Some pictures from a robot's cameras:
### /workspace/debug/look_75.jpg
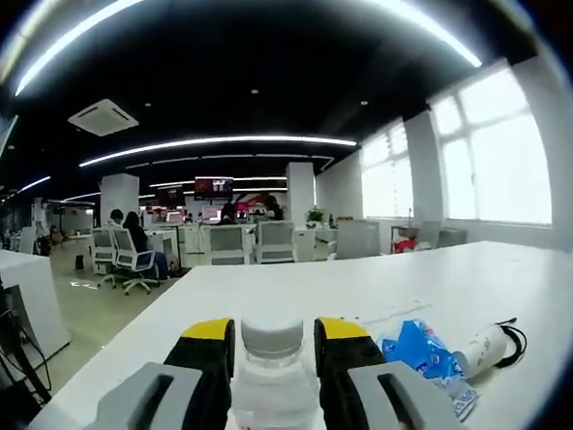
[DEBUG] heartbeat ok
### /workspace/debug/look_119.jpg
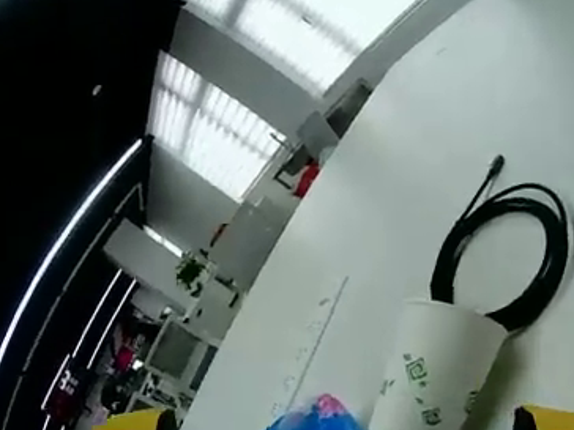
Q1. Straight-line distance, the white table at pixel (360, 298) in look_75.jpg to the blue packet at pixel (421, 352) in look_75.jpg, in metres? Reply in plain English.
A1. A straight line from the white table at pixel (360, 298) in look_75.jpg to the blue packet at pixel (421, 352) in look_75.jpg would be 0.36 meters long.

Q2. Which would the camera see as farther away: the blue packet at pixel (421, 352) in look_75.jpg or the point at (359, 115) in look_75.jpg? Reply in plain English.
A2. In terms of distance to the camera, between the blue packet at pixel (421, 352) in look_75.jpg and the point at (359, 115) in look_75.jpg the larger belongs to the point at (359, 115) in look_75.jpg.

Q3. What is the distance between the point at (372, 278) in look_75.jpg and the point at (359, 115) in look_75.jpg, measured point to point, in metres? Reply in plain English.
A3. The 3D distance between the point at (372, 278) in look_75.jpg and the point at (359, 115) in look_75.jpg comes to 3.67 meters.

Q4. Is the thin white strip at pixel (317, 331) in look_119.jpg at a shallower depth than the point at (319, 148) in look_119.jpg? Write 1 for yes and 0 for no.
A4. 1

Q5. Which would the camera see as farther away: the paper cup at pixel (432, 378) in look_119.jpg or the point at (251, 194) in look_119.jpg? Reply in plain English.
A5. Out of the paper cup at pixel (432, 378) in look_119.jpg and the point at (251, 194) in look_119.jpg, the one further from the camera is the point at (251, 194) in look_119.jpg.

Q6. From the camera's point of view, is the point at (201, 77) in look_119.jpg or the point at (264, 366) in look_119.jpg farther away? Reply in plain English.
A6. Of the point at (264, 366) in look_119.jpg and the point at (201, 77) in look_119.jpg, the more remote from the camera is the point at (201, 77) in look_119.jpg.

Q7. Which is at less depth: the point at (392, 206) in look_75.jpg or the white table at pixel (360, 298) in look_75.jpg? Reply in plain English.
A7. Between the white table at pixel (360, 298) in look_75.jpg and the point at (392, 206) in look_75.jpg, the nearer to the camera turns out to be the white table at pixel (360, 298) in look_75.jpg.

